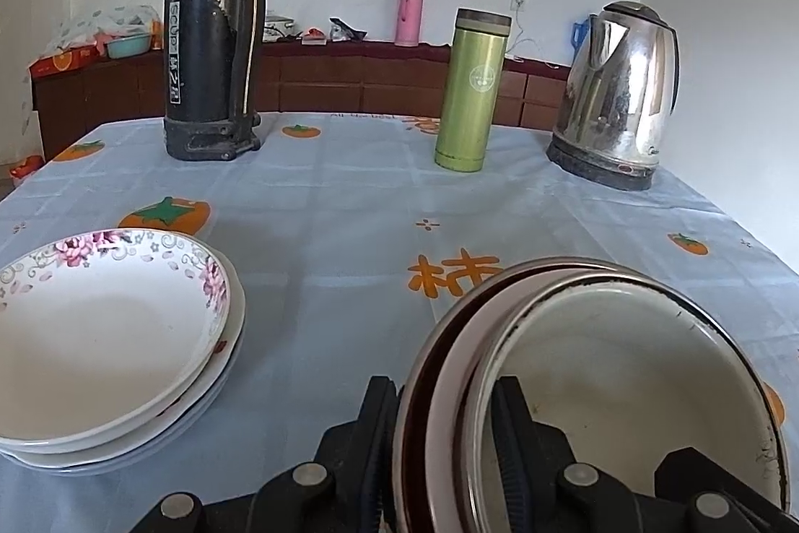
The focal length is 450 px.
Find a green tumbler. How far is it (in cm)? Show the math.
Position in the image: (472, 89)
Edges: (445, 87), (497, 96)
Size in pixels = √((497 - 445)² + (96 - 87)²) = 53 px
Real size ≈ 5.7 cm
Distance = focal length · real size / size in pixels = 450 · 5.7 / 53 = 48.4 cm
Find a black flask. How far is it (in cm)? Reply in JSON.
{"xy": [216, 24], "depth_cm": 37.3}
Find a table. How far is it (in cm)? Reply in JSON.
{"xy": [328, 226], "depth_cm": 35.4}
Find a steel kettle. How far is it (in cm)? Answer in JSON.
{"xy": [623, 96], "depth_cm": 50.3}
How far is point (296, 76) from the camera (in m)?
1.914
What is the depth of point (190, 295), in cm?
22.0
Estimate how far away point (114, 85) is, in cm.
169.9
